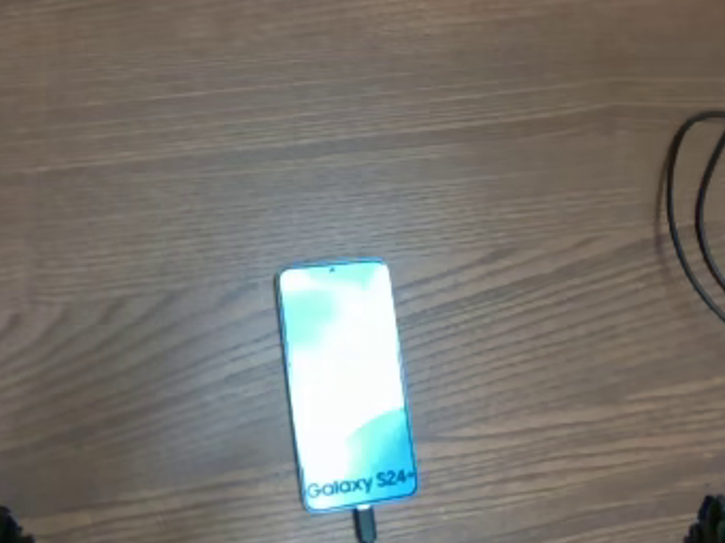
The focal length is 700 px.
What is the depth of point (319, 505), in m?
0.437
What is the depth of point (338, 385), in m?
0.453
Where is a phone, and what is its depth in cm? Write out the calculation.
Position in the image: (341, 330)
Opposite edges: (328, 263), (362, 502)
Size in the image = √((362 - 328)² + (502 - 263)²) = 241 px
Physical size ≈ 15.6 cm
Depth = focal length × physical size / size in the image = 700 × 15.6 / 241 = 45.3 cm
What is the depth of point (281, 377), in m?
0.453
